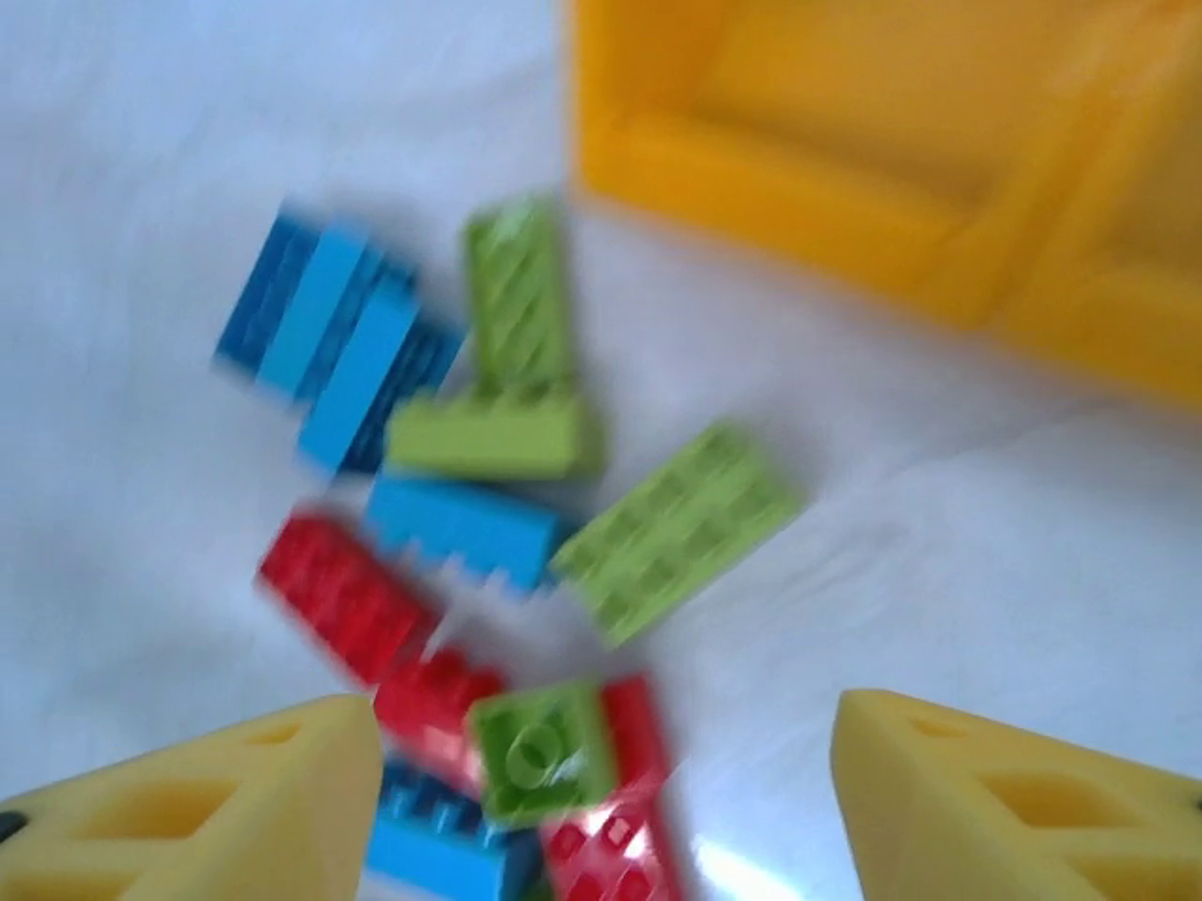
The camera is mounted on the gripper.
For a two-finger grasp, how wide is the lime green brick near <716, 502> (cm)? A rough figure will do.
It measures about 3 centimeters.
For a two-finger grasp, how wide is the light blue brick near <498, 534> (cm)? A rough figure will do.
It measures about 2 centimeters.
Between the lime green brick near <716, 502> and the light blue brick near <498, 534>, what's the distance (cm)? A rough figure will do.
About 6 centimeters.
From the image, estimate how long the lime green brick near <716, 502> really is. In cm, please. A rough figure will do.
6 centimeters, roughly.
